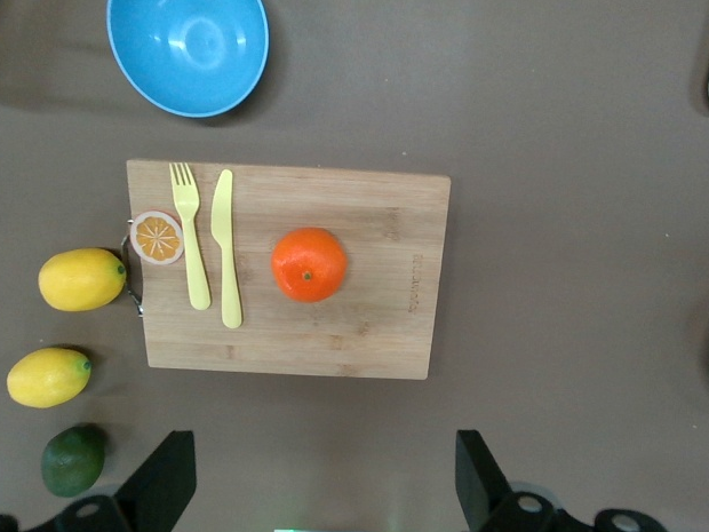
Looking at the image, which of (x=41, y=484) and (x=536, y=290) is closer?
(x=536, y=290)

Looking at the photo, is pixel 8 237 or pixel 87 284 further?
pixel 8 237

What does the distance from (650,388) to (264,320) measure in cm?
48.0

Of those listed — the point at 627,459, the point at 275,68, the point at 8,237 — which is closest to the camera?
the point at 275,68

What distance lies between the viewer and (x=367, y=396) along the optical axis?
0.54 m

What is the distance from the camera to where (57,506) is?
0.59 metres

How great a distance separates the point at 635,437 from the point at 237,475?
0.52 meters

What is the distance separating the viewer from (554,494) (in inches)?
23.31

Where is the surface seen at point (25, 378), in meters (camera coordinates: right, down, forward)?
(-0.355, 0.121, 0.472)

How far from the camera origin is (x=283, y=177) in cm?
45.4

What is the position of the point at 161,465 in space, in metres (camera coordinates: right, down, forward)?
(-0.055, 0.057, 0.125)

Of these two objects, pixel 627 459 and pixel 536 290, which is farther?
pixel 627 459

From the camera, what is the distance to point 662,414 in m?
0.56

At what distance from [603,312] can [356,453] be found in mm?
348

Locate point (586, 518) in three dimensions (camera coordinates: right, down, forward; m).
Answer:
(0.321, 0.350, 0.603)

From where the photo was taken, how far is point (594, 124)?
0.45 metres

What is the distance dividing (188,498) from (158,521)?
22 millimetres

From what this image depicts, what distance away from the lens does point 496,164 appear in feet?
1.51

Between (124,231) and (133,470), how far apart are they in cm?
32.4

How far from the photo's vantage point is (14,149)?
0.45 m

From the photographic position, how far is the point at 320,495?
58.9cm

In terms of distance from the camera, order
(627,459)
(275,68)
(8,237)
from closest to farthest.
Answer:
(275,68) → (8,237) → (627,459)

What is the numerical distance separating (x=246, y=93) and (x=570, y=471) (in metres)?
0.60
